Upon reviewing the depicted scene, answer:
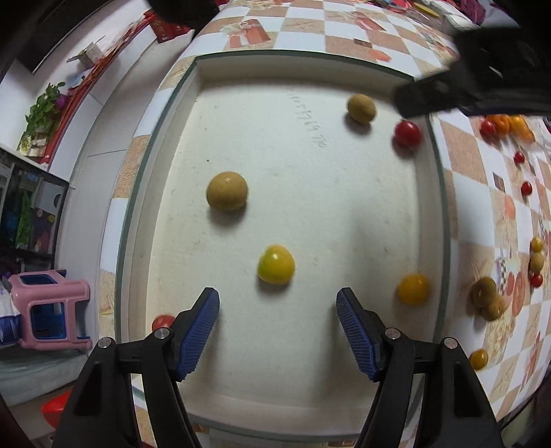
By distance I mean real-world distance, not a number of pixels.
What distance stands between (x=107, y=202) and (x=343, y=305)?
1.126 metres

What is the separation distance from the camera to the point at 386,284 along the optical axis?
0.426 ft

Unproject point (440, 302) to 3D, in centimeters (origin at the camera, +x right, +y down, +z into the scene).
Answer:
(10.2, 4.2, 9.9)

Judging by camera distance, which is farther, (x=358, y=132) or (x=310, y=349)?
(x=358, y=132)

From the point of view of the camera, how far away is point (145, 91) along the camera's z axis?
91.0 centimetres

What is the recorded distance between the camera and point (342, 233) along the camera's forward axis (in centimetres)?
13.6

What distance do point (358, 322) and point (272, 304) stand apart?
62 mm

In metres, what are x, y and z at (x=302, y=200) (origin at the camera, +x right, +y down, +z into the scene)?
(0.017, -0.023, 0.141)

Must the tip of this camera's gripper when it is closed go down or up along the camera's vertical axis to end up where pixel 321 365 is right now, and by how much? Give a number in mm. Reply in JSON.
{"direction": "down", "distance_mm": 54}

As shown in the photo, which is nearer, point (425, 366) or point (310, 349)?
point (425, 366)

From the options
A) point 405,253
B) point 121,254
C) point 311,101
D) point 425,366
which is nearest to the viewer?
point 425,366

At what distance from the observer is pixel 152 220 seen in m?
0.141

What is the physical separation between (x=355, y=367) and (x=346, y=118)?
19.3cm

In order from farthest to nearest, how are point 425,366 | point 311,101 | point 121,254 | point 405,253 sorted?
point 311,101
point 405,253
point 121,254
point 425,366

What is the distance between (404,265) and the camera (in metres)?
0.131

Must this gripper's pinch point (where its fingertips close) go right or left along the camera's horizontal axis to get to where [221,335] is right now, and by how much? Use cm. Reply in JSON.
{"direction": "left", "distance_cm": 3.8}

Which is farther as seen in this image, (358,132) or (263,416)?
(358,132)

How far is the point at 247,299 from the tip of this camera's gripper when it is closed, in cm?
2.0

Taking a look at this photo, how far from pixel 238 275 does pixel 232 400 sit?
9.9cm

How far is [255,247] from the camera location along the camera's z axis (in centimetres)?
13.8

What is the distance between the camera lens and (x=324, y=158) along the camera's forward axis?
0.145 m

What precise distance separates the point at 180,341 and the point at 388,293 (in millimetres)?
129

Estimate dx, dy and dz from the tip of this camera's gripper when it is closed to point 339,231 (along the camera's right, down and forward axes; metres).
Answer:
(0.041, -0.037, 0.006)

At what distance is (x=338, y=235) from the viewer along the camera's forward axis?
0.447 ft

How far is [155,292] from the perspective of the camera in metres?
0.138

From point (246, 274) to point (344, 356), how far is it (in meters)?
0.089

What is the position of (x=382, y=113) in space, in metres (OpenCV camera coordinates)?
(0.095, -0.109, 0.152)
